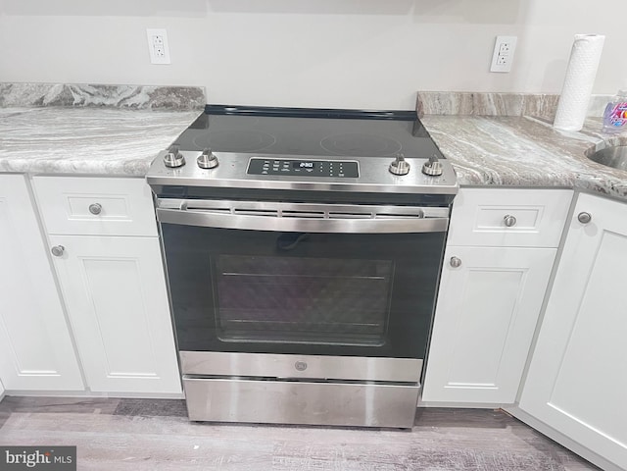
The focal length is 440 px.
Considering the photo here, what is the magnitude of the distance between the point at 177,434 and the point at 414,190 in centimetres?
112

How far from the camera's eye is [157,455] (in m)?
1.41

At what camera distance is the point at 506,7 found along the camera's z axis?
4.81 ft

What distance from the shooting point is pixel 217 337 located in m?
1.33

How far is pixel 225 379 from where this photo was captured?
1410 mm

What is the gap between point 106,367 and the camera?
145 centimetres

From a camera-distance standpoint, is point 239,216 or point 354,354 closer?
point 239,216

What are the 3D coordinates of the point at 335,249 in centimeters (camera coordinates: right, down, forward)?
(6, 4, 116)

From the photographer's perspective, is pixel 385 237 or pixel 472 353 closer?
pixel 385 237

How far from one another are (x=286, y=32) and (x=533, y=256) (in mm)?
1068

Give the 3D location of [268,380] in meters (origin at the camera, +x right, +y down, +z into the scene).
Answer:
(-0.14, 0.46, 1.41)

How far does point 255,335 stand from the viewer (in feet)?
4.39

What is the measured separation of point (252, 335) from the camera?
1.34 meters

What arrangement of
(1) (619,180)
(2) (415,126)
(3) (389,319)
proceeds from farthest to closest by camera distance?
(2) (415,126) > (3) (389,319) > (1) (619,180)

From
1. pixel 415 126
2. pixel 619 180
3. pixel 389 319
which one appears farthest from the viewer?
pixel 415 126

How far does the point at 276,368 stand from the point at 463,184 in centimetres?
77

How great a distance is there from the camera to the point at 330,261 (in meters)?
1.19

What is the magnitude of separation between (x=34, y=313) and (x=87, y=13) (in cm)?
100

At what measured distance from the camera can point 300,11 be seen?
58.6 inches

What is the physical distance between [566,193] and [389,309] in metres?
0.55

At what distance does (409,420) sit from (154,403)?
90cm

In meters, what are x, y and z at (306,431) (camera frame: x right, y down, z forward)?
(-0.02, 0.66, 1.50)

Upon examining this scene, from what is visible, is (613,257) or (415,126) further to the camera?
(415,126)
